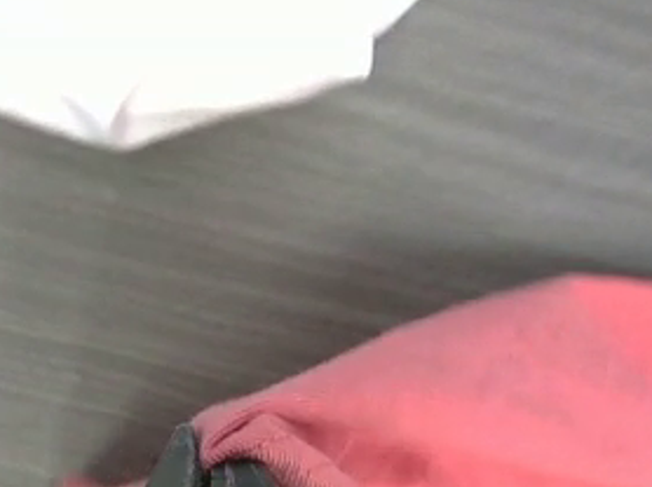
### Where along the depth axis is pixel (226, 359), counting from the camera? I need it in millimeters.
300 mm

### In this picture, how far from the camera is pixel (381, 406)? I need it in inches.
9.7 in

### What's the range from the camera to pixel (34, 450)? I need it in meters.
0.291 m

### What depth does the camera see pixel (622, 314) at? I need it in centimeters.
28.4 cm

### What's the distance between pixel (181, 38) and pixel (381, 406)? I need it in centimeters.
11.5 cm

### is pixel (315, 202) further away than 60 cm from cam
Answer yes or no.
No

